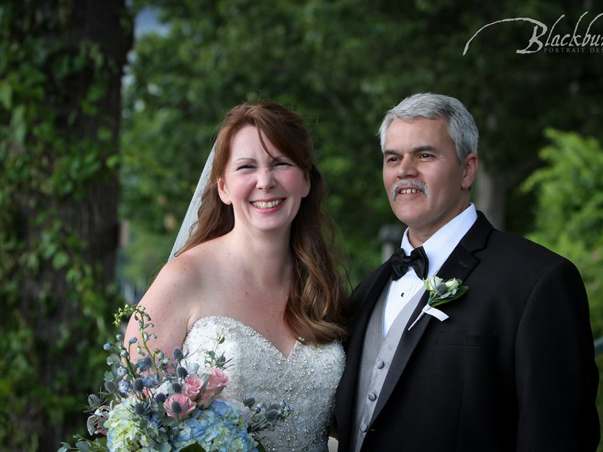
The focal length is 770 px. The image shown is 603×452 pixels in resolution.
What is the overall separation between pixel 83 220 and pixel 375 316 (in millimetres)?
2082

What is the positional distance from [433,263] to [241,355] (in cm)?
81

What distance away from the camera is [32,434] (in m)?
4.34

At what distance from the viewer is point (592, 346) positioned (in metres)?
2.61

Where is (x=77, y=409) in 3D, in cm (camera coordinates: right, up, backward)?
(-125, -103, -433)

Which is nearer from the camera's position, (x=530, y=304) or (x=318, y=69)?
(x=530, y=304)

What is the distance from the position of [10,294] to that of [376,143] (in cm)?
1044

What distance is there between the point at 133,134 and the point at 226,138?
5.93m

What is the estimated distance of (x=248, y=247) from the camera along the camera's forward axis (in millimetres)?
3263

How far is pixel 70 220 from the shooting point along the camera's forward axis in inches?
173

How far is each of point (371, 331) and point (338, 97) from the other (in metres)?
11.7

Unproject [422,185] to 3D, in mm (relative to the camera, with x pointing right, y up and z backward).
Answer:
(464, 155, -2965)

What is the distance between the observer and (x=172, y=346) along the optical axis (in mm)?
2864

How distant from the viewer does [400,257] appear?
3076mm

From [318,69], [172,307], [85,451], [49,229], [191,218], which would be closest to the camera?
[85,451]

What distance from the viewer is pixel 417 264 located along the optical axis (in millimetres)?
2986

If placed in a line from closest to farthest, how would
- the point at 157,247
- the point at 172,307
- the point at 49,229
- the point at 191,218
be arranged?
the point at 172,307 → the point at 191,218 → the point at 49,229 → the point at 157,247

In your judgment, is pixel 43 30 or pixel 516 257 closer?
pixel 516 257

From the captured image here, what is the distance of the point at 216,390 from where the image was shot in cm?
230

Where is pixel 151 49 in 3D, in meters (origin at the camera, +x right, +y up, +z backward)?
(-2.72, 3.20, -14.11)

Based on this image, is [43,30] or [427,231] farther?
[43,30]

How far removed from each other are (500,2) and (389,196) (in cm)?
949

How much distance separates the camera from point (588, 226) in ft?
31.8
